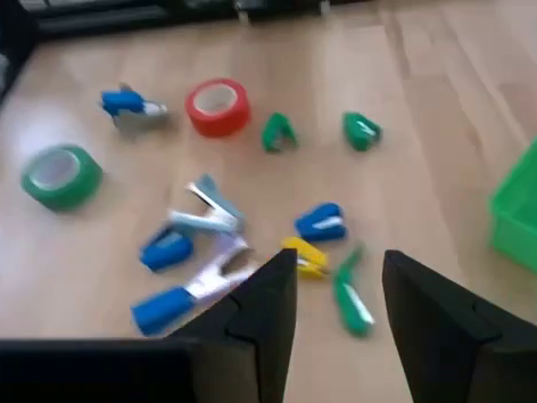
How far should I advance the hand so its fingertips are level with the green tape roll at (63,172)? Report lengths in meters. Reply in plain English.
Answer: For the fingertips to be even with the green tape roll at (63,172), the arm must advance 0.229 meters.
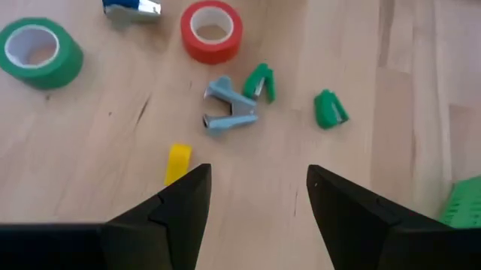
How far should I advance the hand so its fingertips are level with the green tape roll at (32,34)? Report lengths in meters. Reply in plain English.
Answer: For the fingertips to be even with the green tape roll at (32,34), the arm must advance 0.143 meters.
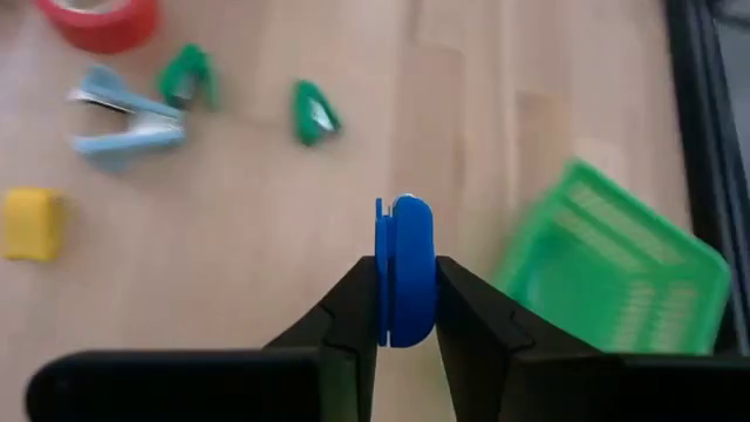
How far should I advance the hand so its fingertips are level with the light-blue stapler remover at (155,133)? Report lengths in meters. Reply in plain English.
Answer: For the fingertips to be even with the light-blue stapler remover at (155,133), the arm must advance 0.122 meters.
